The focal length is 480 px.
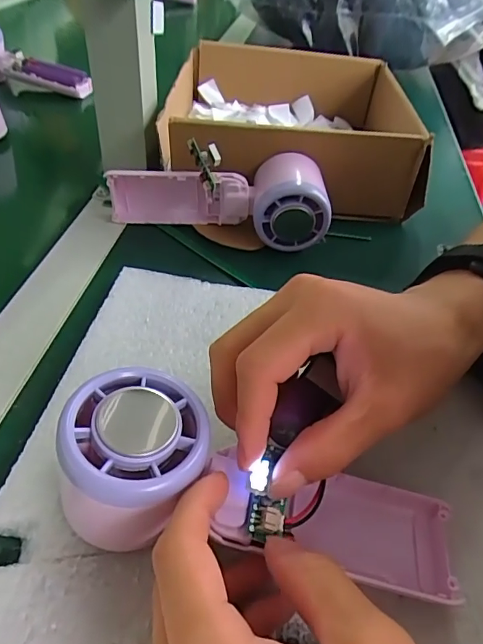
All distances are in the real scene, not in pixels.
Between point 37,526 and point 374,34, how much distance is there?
0.701m

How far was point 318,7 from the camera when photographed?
655 millimetres

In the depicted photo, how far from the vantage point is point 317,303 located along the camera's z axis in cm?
18.2

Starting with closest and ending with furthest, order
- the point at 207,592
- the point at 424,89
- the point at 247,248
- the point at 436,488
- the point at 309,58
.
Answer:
the point at 207,592 < the point at 436,488 < the point at 247,248 < the point at 309,58 < the point at 424,89

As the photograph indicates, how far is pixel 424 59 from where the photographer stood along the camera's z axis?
0.648m

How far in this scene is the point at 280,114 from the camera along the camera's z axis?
1.555 feet

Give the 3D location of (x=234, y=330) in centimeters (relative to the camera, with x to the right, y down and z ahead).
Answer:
(-0.3, 0.4, 20.6)

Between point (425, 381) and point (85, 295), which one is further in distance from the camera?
point (85, 295)

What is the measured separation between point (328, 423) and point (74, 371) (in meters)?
0.144

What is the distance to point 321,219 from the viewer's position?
34.9 centimetres

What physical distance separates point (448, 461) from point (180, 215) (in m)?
0.256

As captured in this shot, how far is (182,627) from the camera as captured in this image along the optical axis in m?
0.126

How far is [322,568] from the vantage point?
0.151m

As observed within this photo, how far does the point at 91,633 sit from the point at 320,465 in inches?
4.13

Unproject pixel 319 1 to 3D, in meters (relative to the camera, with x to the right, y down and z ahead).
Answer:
(0.105, -0.435, 0.647)

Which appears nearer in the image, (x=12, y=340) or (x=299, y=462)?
(x=299, y=462)

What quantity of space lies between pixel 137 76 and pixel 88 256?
0.464 ft

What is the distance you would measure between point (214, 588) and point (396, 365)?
4.10 inches

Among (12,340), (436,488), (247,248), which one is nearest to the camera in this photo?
(436,488)

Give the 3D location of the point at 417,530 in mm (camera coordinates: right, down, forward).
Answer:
(76, 90, 206)

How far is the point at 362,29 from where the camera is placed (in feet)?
2.165

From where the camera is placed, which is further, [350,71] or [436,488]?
[350,71]

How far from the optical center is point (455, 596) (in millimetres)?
184
